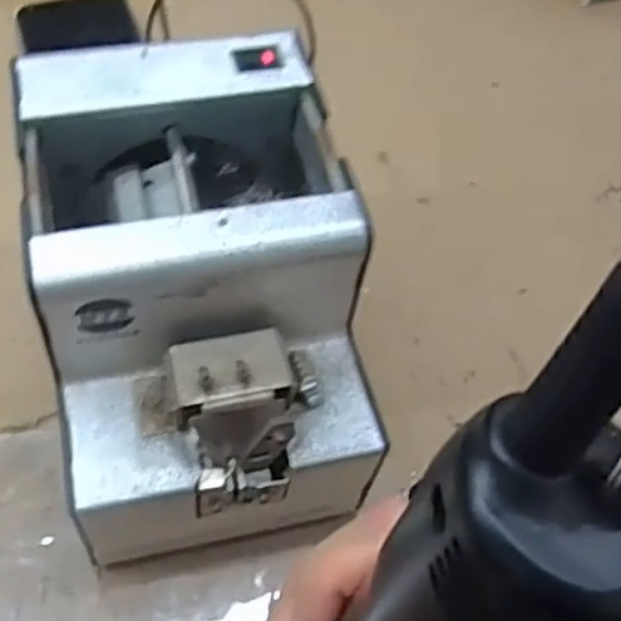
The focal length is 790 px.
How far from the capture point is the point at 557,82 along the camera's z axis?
1.871 ft

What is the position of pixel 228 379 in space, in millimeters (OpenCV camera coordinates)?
(-31, 26, 300)

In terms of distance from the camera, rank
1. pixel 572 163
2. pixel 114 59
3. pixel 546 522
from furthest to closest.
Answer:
1. pixel 572 163
2. pixel 114 59
3. pixel 546 522

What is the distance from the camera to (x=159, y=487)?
301 mm

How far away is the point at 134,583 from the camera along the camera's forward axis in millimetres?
355

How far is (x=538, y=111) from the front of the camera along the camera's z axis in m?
0.548

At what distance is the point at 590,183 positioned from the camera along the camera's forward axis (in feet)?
1.696

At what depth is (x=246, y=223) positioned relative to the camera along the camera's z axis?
28.9cm

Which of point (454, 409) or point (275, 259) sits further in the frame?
point (454, 409)

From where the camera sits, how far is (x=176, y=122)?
331 millimetres

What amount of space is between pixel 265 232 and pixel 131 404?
89mm

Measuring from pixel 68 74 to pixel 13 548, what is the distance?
21.1 cm

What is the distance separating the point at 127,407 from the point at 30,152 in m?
0.108

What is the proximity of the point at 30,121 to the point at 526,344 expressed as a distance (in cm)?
28.4

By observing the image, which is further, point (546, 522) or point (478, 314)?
point (478, 314)

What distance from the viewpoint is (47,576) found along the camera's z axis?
0.351 m

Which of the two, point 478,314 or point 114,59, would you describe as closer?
point 114,59

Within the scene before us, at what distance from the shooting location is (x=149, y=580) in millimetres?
356

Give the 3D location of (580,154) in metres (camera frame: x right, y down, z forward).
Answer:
(0.175, -0.102, 0.528)

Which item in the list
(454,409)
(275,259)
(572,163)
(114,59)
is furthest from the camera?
(572,163)

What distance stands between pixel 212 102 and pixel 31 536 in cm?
21.0

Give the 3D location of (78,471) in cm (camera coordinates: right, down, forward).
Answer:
(-8.8, 6.1, 29.8)

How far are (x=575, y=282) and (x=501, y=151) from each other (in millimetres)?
103
